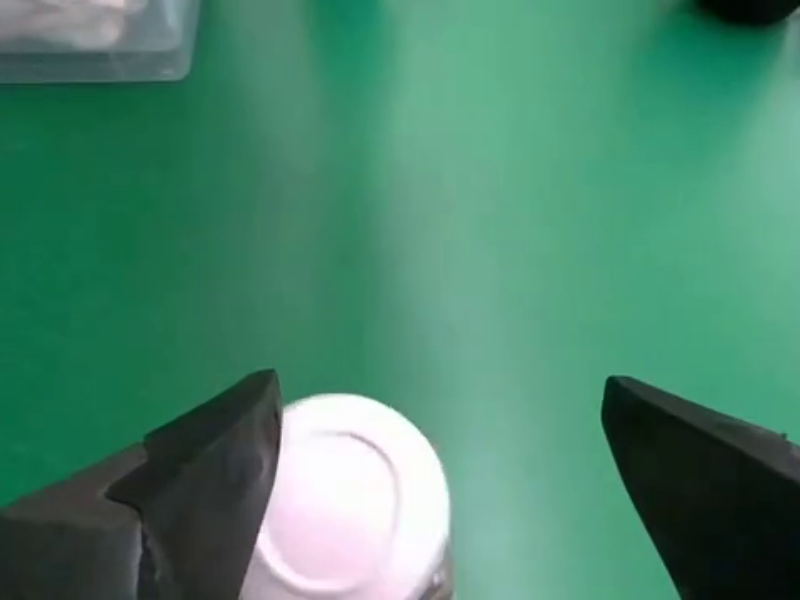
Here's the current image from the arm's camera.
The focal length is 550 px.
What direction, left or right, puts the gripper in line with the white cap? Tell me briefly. My answer: left.
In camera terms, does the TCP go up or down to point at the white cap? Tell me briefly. That's a move down.
